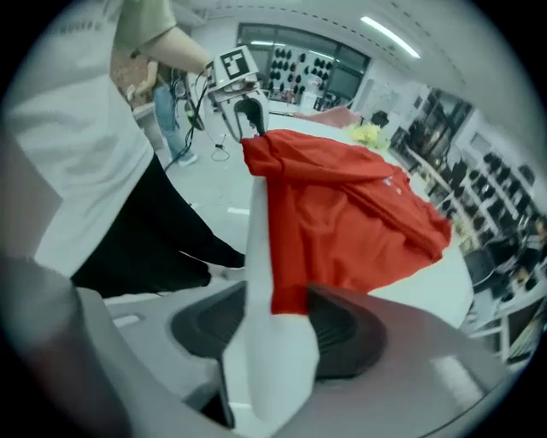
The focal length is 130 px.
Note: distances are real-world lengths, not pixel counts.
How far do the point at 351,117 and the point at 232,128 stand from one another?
170.1cm

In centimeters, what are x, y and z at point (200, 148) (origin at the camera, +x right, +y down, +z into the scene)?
(-120.0, -117.9, 181.8)

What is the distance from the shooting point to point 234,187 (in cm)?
141.2

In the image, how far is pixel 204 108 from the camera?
2.479 m

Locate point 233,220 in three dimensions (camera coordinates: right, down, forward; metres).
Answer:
(-0.371, 0.008, 1.196)

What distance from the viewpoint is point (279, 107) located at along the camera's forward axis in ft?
9.126

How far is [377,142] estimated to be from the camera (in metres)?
0.416

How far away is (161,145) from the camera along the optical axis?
1834 millimetres

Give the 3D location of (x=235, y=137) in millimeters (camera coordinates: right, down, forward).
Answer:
(-84, -186, 257)

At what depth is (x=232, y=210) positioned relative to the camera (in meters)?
1.253

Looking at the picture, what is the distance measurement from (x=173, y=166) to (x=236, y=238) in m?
1.575

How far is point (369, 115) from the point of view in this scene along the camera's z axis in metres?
2.509

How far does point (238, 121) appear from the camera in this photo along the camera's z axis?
0.790 ft

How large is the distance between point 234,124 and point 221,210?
109.5 centimetres

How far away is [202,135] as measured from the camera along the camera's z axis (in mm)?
2077

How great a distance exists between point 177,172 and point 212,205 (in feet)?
2.943

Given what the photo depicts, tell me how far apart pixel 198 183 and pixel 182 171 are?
42.9 centimetres
